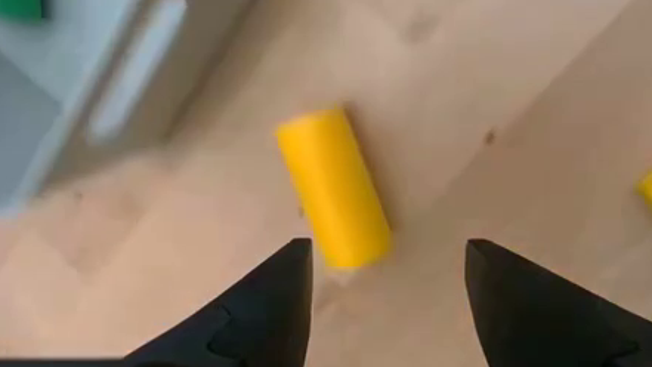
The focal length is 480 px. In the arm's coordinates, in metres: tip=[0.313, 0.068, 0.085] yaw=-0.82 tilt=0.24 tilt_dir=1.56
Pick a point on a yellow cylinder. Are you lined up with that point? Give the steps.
Yellow cylinder: at (333, 188)
Spot straight below the gripper: (405, 189)
Offset right in the picture ≈ -0.026 m
Offset up in the picture ≈ 0.004 m
Picture right, in the arm's axes = (cos(yaw), sin(yaw)) = (cos(-0.82), sin(-0.82)) = (0.682, -0.731)
Picture up, in the arm's axes = (-sin(yaw), cos(yaw)) = (0.731, 0.682)
Move = offset right * picture right + offset up * picture up = -0.026 * (0.682, -0.731) + 0.004 * (0.731, 0.682) = (-0.015, 0.022) m
Target = tip + move = (0.313, 0.068) + (-0.015, 0.022) = (0.298, 0.090) m
Distance to move = sqrt((-0.015)^2 + 0.022^2) = 0.027 m
Lined up (within 0.02 m)? 0.027 >= 0.02, so no
